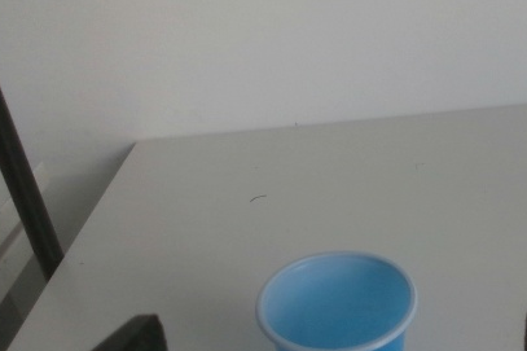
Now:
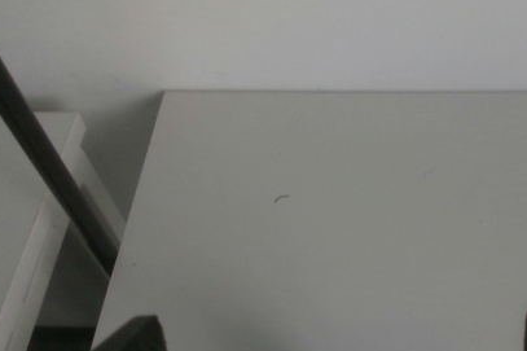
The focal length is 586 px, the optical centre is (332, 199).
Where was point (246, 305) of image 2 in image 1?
[215, 281]
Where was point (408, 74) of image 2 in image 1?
[384, 97]
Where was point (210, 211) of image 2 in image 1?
[177, 216]
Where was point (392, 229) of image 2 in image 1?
[384, 208]
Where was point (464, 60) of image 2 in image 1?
[437, 74]
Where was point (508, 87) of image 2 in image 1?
[487, 104]
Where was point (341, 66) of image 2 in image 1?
[315, 93]
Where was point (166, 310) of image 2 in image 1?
[116, 296]
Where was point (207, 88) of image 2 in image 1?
[181, 135]
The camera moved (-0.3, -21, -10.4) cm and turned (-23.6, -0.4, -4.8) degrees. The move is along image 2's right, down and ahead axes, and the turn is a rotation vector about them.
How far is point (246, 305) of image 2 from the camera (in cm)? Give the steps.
In image 1: (215, 281)
Lens distortion: small
Without the rotation = (215, 281) rotated by (23.6, 0.4, 4.8) degrees = (219, 25)
Parallax in y = 25 − 305 = -280 px
Pixels from centre = 25 − 199 = -174 px
Depth = (focal length × move down − pixels from centre × move ahead) / parallax = (586 × (-21) − (-174) × (-10.4)) / (-280) = (-12306 − 1809.6) / (-280) = -14115.6 / (-280) = 50.4 cm
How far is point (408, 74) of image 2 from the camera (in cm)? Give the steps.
In image 1: (384, 97)
Lens distortion: small
Without the rotation = (384, 97) rotated by (23.6, 0.4, 4.8) degrees = (419, -182)
Parallax in y = -182 − 74 = -256 px
Pixels from centre = -182 − 199 = -381 px
Depth = (focal length × move down − pixels from centre × move ahead) / parallax = (586 × (-21) − (-381) × (-10.4)) / (-256) = (-12306 − 3962.4) / (-256) = -16268.4 / (-256) = 63.5 cm
